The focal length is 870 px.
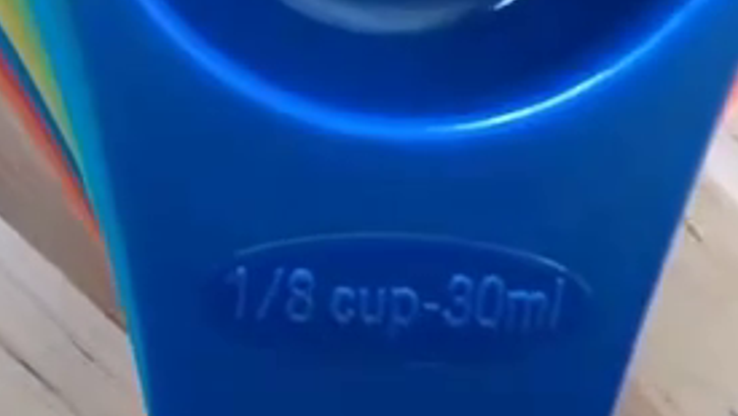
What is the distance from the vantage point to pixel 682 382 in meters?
0.157

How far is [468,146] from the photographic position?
0.203 ft

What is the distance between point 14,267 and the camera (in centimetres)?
14.8

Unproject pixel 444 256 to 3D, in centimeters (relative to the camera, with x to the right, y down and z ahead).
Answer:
(0.5, 0.4, 6.4)

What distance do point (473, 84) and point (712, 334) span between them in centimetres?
11.0

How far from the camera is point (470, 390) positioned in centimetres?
6.8

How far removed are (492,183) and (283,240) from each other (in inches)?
0.59

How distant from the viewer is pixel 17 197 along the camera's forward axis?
0.148 meters

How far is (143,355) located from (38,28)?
25mm

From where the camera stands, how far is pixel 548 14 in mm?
68

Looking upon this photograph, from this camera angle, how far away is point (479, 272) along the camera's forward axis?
6.5 centimetres

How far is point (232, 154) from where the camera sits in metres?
0.061

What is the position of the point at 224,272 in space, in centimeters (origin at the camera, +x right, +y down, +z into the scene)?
(-1.1, 0.5, 6.3)

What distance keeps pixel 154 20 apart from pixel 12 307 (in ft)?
0.355

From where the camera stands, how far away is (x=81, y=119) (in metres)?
0.061

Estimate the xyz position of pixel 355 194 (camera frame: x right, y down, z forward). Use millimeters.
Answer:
(-1, -1, 62)

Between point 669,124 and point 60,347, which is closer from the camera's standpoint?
point 669,124

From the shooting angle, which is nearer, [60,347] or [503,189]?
[503,189]

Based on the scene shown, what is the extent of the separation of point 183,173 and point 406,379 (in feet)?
0.076
